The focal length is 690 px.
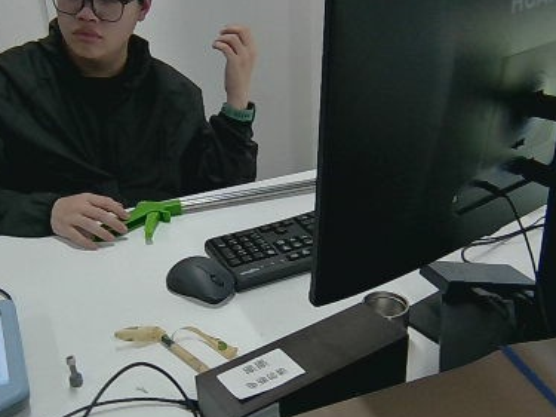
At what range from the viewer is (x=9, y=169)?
1.259 meters

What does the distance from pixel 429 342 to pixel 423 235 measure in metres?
0.180

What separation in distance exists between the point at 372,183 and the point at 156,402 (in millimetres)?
353

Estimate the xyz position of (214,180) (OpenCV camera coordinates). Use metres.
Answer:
(-0.128, -0.056, 1.367)

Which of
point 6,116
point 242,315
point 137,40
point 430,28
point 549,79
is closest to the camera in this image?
point 430,28

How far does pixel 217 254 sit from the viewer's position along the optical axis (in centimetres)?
101.8

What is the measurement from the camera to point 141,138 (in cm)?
133.5

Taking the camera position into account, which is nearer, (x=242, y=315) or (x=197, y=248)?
(x=242, y=315)

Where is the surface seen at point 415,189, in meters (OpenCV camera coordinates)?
(0.136, -0.019, 0.695)

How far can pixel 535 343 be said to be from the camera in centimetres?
67.2

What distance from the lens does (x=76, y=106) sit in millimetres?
1289

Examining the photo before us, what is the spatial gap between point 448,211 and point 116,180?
769mm

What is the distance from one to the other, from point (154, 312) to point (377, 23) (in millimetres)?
517

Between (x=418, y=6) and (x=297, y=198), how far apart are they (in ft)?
2.111

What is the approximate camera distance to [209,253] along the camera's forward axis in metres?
1.042

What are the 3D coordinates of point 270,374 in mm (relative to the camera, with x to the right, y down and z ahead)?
(-8, 173, 705)

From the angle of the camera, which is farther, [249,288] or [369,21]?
[249,288]

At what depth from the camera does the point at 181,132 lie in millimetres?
1372

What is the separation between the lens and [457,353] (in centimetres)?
77.4

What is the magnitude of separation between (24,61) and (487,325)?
94.3cm

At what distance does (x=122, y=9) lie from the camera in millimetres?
1185

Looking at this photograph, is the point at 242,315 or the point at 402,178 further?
the point at 242,315

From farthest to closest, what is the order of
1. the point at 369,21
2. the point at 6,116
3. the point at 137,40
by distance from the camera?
the point at 137,40 → the point at 6,116 → the point at 369,21
